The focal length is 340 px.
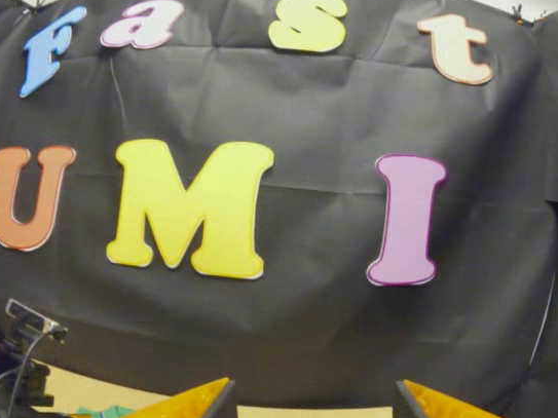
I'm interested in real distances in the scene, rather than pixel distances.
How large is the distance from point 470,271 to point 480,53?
689 millimetres

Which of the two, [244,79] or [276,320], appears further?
[244,79]

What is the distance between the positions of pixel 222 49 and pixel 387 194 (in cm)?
58.6

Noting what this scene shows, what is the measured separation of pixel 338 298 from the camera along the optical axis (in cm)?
67.1

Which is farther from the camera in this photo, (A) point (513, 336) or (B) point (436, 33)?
(B) point (436, 33)

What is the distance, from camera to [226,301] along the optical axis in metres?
0.672

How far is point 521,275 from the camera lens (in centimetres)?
65.1

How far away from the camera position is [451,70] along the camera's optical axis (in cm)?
70.7

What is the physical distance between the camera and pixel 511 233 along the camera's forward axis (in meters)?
0.670

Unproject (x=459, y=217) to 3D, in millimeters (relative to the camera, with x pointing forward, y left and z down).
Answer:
(678, -414, 14)

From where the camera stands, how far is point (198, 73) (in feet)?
2.441

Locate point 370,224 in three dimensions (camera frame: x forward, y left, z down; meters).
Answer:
(0.683, -0.195, 0.036)

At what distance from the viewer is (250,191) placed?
0.705 meters

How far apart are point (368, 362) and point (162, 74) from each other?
0.939 meters

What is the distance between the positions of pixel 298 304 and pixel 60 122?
0.833 meters

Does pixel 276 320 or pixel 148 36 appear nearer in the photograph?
pixel 276 320

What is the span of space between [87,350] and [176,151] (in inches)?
23.04

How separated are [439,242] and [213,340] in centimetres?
56.3

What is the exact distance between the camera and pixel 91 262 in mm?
675

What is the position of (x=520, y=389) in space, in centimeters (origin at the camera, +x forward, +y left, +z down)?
(61.6, -68.4, 58.1)

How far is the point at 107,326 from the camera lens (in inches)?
25.52
